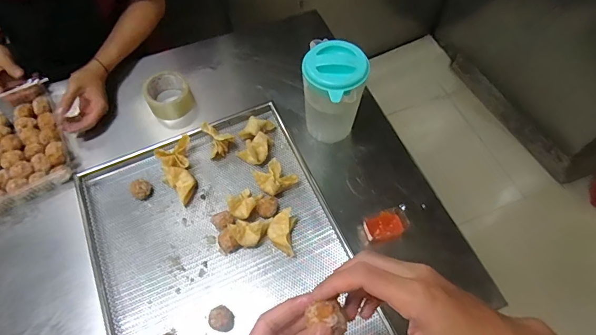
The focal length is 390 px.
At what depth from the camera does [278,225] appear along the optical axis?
689mm

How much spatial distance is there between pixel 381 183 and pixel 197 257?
15.05 inches

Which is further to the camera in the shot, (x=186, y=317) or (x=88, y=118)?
(x=88, y=118)

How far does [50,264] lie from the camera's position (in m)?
0.69

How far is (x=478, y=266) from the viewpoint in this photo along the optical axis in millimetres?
708

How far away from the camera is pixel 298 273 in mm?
673

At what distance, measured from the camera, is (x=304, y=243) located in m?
0.70

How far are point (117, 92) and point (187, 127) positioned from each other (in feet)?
0.67

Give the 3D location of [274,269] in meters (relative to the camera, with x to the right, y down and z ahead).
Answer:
(-0.042, 0.180, 0.684)

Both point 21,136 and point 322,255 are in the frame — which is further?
point 21,136

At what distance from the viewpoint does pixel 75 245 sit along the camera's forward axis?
710 mm

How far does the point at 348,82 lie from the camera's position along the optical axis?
0.66 meters

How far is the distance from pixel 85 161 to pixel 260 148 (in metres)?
0.40

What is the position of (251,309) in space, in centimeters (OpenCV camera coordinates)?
(-8.0, 24.4, 66.5)

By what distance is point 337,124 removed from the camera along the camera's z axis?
793mm

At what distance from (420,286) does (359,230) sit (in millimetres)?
441

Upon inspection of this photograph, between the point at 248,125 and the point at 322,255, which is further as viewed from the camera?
the point at 248,125

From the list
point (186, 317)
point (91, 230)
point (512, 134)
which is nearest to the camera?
point (186, 317)

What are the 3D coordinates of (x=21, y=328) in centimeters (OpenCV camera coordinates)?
(-46.2, 26.9, 64.7)

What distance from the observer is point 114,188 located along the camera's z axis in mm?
762

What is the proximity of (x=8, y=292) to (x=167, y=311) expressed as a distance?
28.8 centimetres

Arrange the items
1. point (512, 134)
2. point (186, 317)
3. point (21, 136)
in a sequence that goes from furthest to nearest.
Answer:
point (512, 134)
point (21, 136)
point (186, 317)

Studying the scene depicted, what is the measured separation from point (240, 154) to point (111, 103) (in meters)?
0.38
